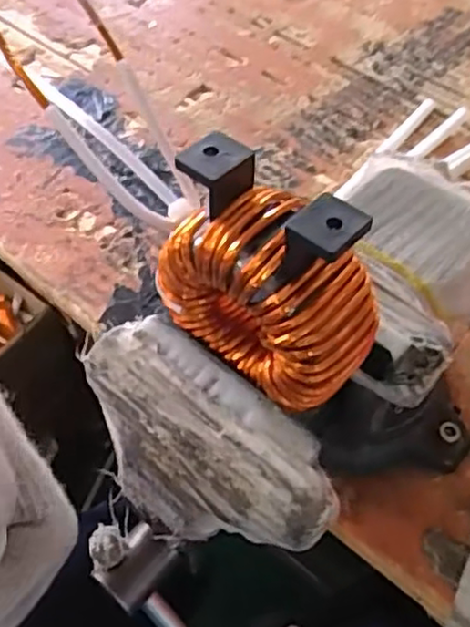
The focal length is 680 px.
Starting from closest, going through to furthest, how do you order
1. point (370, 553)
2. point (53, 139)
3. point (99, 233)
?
point (370, 553), point (99, 233), point (53, 139)

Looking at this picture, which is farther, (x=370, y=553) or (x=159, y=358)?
(x=370, y=553)

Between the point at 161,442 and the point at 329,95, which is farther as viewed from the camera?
the point at 329,95

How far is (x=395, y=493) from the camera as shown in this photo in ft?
1.172

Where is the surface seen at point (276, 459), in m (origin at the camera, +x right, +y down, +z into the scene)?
(0.014, 0.049, 0.231)

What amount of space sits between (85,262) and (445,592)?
0.938 ft

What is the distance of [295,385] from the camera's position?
236 millimetres

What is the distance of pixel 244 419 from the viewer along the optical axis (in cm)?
23.9

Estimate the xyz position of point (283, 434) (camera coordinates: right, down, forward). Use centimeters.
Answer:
(1.7, 4.1, 23.4)

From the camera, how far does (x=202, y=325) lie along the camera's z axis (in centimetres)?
25.6

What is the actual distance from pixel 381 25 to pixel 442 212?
1.274ft

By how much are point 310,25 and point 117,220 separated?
0.989 feet

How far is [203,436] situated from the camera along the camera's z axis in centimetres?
23.9

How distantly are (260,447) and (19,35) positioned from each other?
50.1 cm

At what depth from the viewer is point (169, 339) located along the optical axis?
0.256m

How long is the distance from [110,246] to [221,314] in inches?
8.64

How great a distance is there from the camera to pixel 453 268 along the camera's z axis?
0.298 meters

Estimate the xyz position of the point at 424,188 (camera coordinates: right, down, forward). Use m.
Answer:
(0.093, -0.062, 0.327)

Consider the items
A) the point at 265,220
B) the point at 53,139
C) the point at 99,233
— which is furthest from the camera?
the point at 53,139

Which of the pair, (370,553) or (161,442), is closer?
(161,442)

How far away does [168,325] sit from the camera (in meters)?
0.258

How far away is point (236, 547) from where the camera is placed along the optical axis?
90.8 centimetres

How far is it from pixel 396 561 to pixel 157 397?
0.164m
